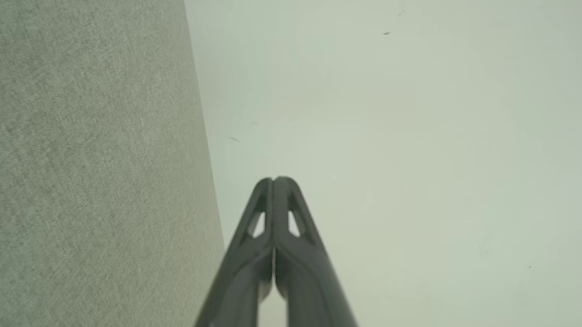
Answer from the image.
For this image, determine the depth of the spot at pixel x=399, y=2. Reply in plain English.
The depth is 0.492 m.

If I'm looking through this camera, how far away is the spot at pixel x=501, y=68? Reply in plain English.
Roughly 0.521 m.

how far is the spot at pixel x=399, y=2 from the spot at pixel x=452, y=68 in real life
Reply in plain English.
I get 0.115 m.

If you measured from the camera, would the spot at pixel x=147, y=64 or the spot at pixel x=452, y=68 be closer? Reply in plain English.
Should be the spot at pixel x=147, y=64.

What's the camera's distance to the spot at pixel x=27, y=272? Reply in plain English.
Around 0.170 m.

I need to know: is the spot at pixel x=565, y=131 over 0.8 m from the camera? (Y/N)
N

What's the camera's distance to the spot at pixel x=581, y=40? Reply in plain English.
About 0.502 m.

